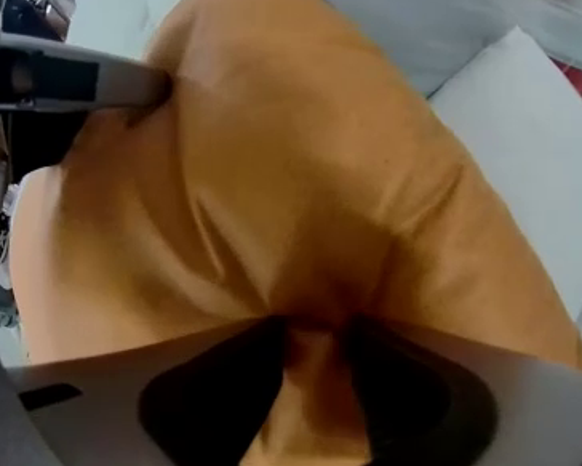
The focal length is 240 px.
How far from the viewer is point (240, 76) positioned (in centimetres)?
10.6

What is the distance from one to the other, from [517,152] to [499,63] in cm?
7.6

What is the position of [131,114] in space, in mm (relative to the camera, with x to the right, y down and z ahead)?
(-105, -73, 131)

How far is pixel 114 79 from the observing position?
10.4cm

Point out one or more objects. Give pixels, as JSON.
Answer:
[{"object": "cushion", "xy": [283, 167]}]

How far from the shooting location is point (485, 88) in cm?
12.9

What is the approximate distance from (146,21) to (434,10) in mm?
381

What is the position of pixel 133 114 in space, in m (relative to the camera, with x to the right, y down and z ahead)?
(-0.104, -0.073, 0.131)

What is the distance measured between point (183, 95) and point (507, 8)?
26.0cm

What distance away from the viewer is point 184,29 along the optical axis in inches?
4.66

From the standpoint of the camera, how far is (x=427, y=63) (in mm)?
150

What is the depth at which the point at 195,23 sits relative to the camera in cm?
11.4

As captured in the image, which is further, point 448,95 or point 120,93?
point 448,95

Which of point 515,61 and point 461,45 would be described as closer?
point 515,61

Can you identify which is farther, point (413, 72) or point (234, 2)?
point (413, 72)

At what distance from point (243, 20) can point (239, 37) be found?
12 millimetres

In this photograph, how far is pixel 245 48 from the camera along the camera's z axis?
0.103 metres

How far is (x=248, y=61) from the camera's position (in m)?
0.104
